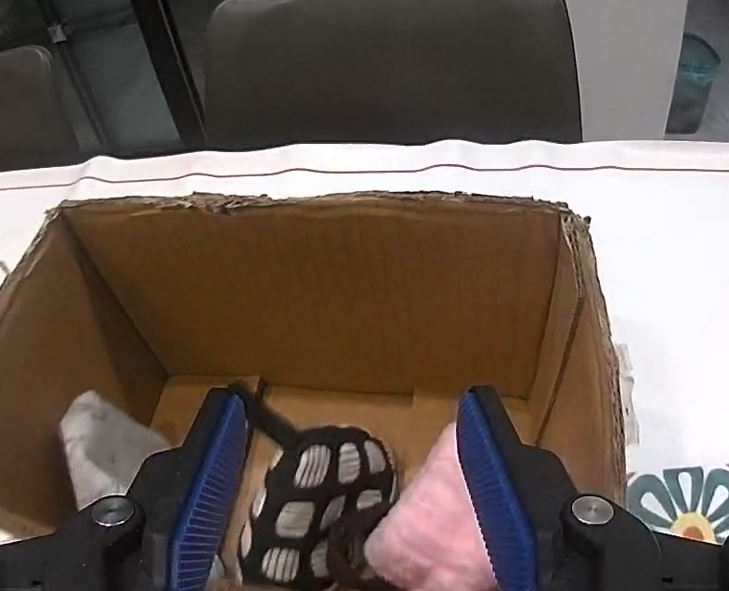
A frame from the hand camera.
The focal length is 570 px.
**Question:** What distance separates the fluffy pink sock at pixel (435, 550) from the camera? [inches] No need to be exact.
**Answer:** 8

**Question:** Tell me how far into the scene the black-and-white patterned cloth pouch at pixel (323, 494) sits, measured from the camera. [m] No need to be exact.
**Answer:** 0.23

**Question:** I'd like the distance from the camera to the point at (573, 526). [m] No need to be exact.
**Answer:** 0.08

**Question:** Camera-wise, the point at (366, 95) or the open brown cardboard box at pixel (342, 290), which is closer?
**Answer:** open brown cardboard box at pixel (342, 290)

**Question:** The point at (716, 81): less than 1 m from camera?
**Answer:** No.

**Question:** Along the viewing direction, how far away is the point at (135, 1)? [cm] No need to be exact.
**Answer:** 128

